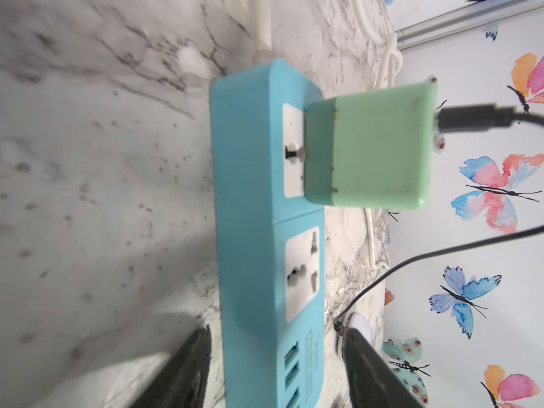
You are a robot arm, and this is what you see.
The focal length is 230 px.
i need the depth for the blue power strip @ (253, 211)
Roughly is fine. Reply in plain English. I'd say 9 centimeters.
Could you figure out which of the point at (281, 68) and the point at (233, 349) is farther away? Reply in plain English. The point at (233, 349) sits farther back.
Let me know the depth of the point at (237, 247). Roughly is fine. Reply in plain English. I'd estimate 10 centimeters.
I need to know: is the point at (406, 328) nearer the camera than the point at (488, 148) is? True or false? false
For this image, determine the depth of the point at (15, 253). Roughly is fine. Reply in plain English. Looks like 5 centimeters.
